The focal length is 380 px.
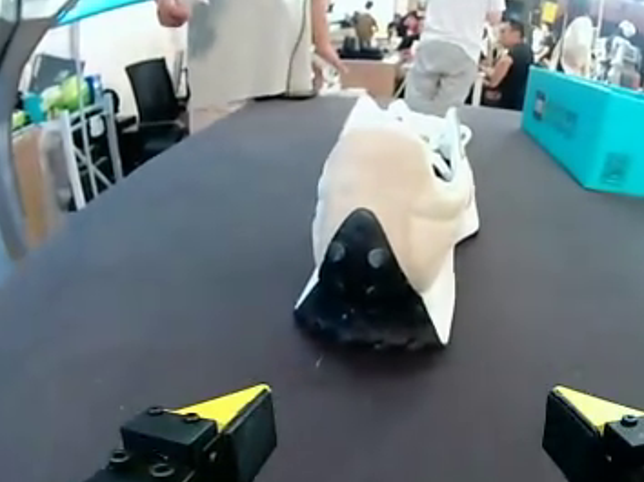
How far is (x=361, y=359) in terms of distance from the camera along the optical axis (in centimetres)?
20.7

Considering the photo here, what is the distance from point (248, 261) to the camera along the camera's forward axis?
0.984ft

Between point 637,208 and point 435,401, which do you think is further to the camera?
point 637,208

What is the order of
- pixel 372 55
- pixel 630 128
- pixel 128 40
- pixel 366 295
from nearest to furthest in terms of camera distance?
pixel 366 295, pixel 630 128, pixel 128 40, pixel 372 55

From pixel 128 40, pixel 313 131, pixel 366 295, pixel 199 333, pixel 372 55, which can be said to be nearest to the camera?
pixel 366 295

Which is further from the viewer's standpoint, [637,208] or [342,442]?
[637,208]

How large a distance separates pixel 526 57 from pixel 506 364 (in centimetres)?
300.7

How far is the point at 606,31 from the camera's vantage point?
11.111ft

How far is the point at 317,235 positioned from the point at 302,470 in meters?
0.115

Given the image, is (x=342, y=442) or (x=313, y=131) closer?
(x=342, y=442)

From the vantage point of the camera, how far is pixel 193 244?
32.6 cm

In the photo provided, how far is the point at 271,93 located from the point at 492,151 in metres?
0.652

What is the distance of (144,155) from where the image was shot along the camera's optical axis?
2.126m

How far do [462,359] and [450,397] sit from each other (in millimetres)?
30

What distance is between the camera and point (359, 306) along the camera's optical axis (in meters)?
0.190

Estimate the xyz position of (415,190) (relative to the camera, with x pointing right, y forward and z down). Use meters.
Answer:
(0.042, 0.170, -0.023)

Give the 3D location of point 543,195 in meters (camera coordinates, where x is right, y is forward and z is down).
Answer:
(0.260, 0.400, -0.057)

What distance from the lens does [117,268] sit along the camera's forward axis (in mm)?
301

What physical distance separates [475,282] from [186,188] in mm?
348

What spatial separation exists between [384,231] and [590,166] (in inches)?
16.12

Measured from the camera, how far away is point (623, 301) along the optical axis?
225mm

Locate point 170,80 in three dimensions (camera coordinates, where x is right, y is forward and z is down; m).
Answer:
(-0.960, 2.048, -0.942)

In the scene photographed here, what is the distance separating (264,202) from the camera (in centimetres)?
39.3
